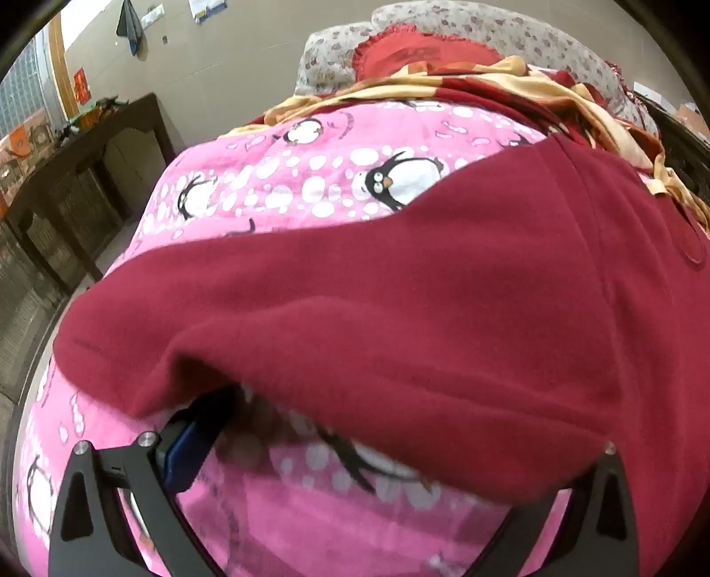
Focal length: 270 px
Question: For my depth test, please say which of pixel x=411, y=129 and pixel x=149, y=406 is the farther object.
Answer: pixel x=411, y=129

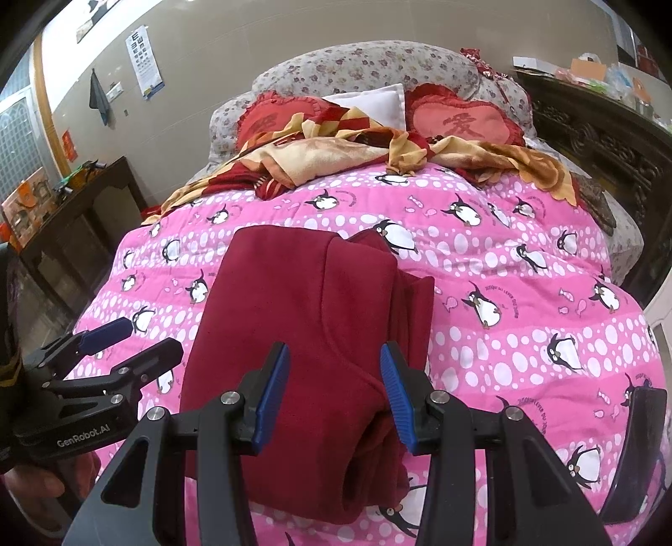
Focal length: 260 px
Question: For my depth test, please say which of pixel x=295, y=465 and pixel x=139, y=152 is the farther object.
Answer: pixel x=139, y=152

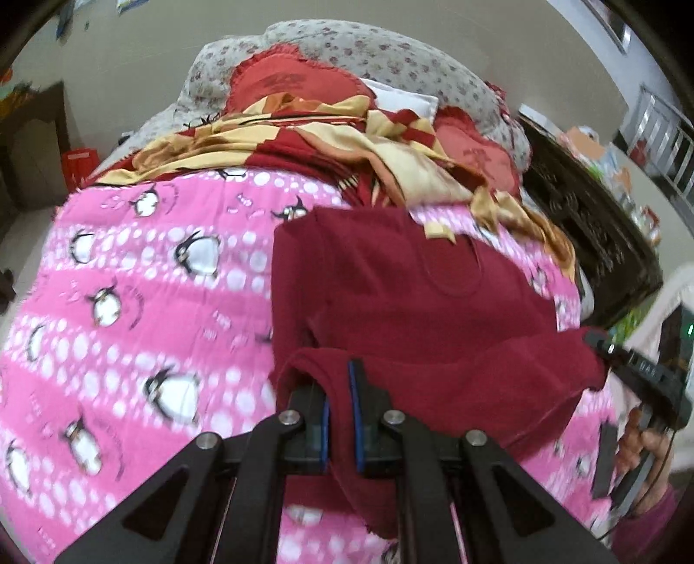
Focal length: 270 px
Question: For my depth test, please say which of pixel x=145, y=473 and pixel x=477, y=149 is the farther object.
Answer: pixel x=477, y=149

